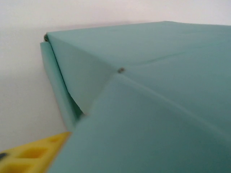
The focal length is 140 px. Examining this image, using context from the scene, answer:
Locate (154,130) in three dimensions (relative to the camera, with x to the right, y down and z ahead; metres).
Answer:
(0.015, 0.017, 0.053)

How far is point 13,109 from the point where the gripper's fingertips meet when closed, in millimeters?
94

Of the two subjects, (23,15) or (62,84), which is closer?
(62,84)

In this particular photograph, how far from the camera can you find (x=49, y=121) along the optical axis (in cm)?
13.0

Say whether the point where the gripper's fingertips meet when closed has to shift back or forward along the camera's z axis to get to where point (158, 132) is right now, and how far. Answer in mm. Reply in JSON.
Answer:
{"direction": "back", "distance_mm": 40}

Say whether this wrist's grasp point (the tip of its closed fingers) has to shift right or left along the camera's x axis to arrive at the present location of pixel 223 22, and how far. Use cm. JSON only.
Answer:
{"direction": "right", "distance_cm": 26.1}

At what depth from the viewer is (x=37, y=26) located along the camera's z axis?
0.15 meters

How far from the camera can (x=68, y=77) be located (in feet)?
0.36

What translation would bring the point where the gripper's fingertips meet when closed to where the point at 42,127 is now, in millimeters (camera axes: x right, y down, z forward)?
(-66, 3, 33)

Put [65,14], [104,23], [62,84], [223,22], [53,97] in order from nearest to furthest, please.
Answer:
1. [62,84]
2. [53,97]
3. [65,14]
4. [104,23]
5. [223,22]

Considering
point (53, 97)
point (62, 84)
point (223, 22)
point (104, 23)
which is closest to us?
point (62, 84)

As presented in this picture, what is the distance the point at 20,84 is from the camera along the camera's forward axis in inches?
5.01

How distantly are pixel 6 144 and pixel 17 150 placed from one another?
6.2cm

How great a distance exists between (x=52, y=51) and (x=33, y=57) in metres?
0.03

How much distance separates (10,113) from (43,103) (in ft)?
0.09

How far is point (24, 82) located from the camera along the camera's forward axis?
129 mm

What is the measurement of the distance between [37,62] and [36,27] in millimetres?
39

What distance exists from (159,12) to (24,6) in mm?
200

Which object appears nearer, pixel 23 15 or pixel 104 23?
pixel 23 15

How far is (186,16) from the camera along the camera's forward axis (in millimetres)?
273

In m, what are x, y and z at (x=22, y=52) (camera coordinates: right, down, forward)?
(-0.088, -0.033, 0.134)

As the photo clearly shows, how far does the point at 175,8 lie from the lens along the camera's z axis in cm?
26.4

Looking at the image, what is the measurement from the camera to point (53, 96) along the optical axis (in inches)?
5.38

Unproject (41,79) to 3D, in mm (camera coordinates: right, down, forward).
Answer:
(-70, -7, 136)

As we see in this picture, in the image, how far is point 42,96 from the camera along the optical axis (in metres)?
0.13

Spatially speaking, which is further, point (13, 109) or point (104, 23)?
point (104, 23)

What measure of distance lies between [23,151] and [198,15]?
0.37m
